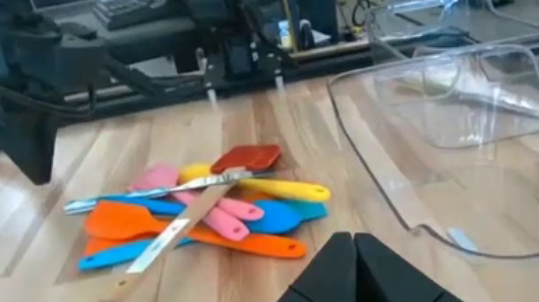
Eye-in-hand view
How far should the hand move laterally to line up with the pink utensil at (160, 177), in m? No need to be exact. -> left by 0.17 m
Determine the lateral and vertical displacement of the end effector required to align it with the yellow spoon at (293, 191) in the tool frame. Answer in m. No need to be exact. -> left by 0.03 m, then down by 0.09 m
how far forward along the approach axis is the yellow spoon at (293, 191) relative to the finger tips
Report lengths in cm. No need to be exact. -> 27 cm
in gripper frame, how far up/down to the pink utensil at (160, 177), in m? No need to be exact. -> down by 0.11 m
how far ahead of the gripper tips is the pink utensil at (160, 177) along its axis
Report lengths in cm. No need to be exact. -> 34 cm
